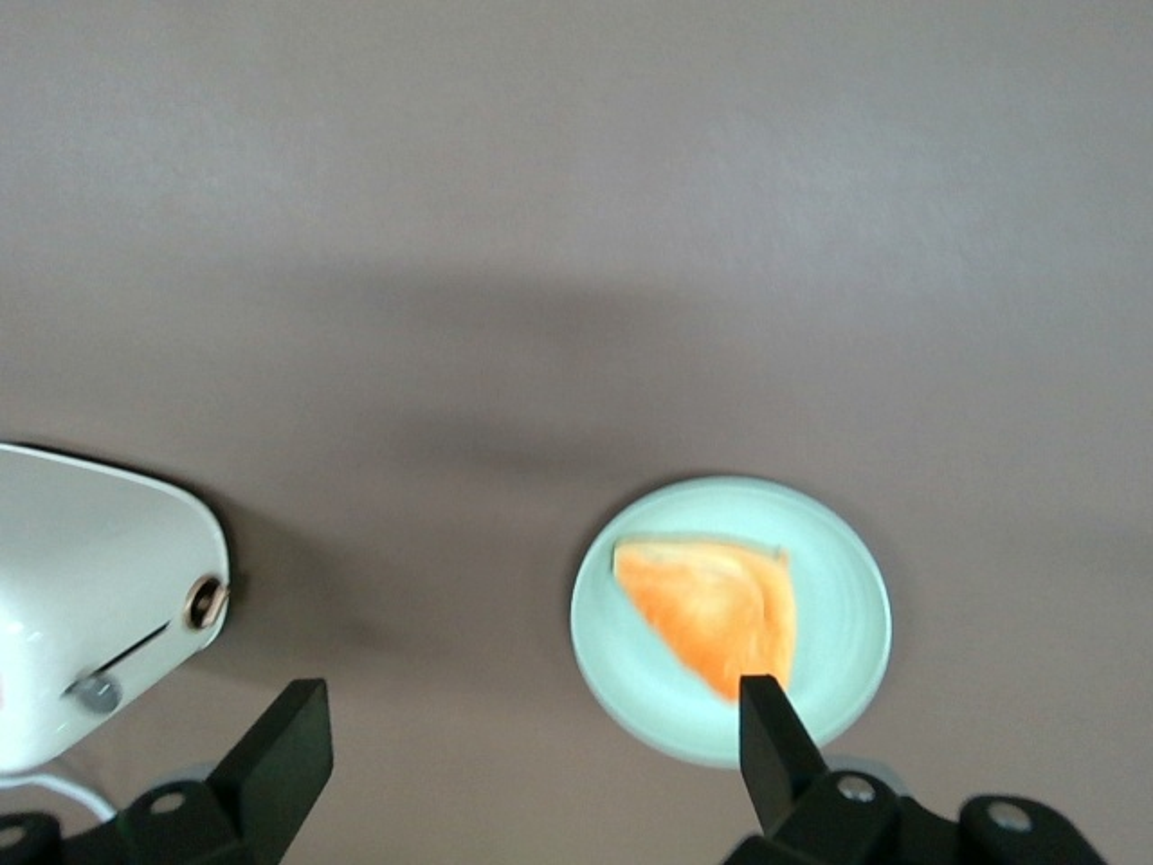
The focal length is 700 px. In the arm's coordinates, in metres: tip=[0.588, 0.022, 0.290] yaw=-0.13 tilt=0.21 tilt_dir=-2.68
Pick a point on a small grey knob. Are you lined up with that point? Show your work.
Small grey knob: pixel (98, 687)
Going straight down, the gripper lands at: (652, 403)
Error right in the image ≈ -0.292 m
Error up in the image ≈ -0.132 m
Image right, in the arm's axes = (cos(yaw), sin(yaw)) = (cos(-0.13), sin(-0.13)) = (0.992, -0.130)
Image up, in the arm's axes = (-sin(yaw), cos(yaw)) = (0.130, 0.992)
Move = error right × image right + error up × image up = -0.292 × (0.992, -0.130) + (-0.132) × (0.130, 0.992) = (-0.307, -0.093) m
New position = tip + move = (0.588, 0.022) + (-0.307, -0.093) = (0.281, -0.071) m
Length of the move = √((-0.307)² + (-0.093)²) = 0.321 m
Lined up (within 0.02 m)? 0.321 ≥ 0.02, so no
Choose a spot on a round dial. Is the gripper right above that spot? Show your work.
Round dial: pixel (209, 600)
Going straight down, the gripper lands at: (652, 403)
Error right in the image ≈ -0.306 m
Error up in the image ≈ -0.136 m
Image right, in the arm's axes = (cos(yaw), sin(yaw)) = (cos(-0.13), sin(-0.13)) = (0.992, -0.130)
Image up, in the arm's axes = (-sin(yaw), cos(yaw)) = (0.130, 0.992)
Move = error right × image right + error up × image up = -0.306 × (0.992, -0.130) + (-0.136) × (0.130, 0.992) = (-0.321, -0.095) m
New position = tip + move = (0.588, 0.022) + (-0.321, -0.095) = (0.267, -0.073) m
Length of the move = √((-0.321)² + (-0.095)²) = 0.335 m
Lined up (within 0.02 m)? 0.335 ≥ 0.02, so no
